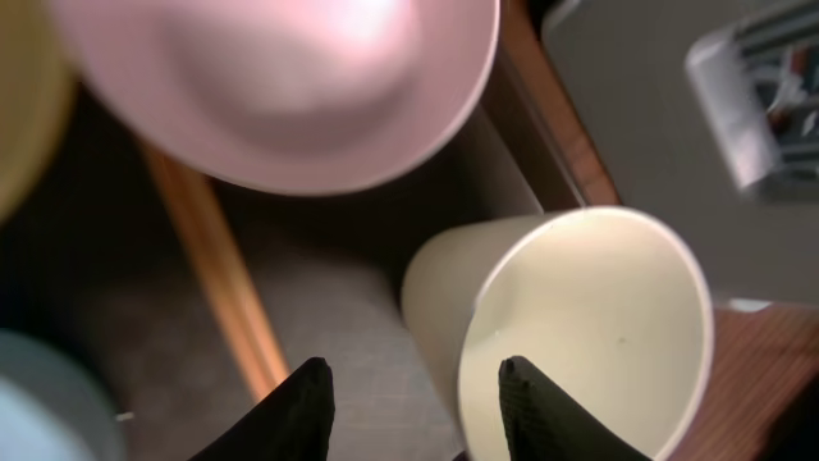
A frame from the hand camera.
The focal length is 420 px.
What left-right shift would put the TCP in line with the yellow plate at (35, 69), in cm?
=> 11.8 left
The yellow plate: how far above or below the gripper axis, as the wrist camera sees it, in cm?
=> 6.1 up
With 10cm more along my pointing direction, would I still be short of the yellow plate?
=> No.
